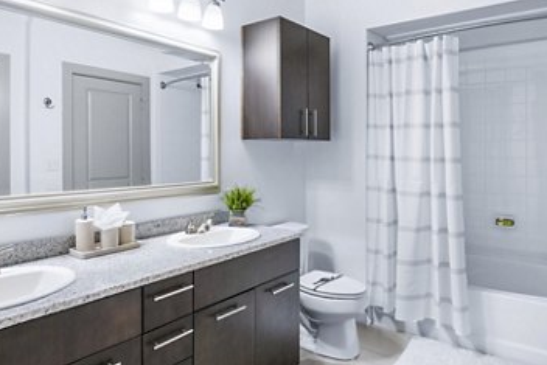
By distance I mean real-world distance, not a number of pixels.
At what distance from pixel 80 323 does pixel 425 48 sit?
2.51 metres

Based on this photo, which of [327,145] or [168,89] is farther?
[327,145]

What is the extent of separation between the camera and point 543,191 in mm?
3199

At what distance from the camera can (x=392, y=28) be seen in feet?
9.40

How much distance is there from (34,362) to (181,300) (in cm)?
52

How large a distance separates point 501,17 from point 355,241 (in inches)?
73.0

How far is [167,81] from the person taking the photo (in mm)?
2170

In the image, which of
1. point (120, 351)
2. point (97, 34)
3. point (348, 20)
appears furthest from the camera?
point (348, 20)

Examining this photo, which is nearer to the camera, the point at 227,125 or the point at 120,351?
the point at 120,351

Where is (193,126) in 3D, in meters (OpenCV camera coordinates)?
(-0.46, -0.33, 2.31)

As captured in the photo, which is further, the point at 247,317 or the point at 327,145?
the point at 327,145

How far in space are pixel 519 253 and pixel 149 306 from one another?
3092 mm

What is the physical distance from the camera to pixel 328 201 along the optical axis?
3.15 m

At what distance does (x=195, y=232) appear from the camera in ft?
7.01

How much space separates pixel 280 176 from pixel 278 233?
84 cm

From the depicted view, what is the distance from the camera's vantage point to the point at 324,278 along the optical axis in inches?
107

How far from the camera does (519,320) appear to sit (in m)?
2.42

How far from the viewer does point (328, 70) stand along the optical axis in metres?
2.90

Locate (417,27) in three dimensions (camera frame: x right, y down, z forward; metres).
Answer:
(1.06, -1.15, 2.81)

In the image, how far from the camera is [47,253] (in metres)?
1.70

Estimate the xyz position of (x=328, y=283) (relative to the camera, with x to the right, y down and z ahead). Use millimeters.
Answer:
(364, 649, 2629)

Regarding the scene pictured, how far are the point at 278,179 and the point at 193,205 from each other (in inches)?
32.0

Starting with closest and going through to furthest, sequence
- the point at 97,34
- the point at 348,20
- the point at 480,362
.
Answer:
the point at 97,34 < the point at 480,362 < the point at 348,20
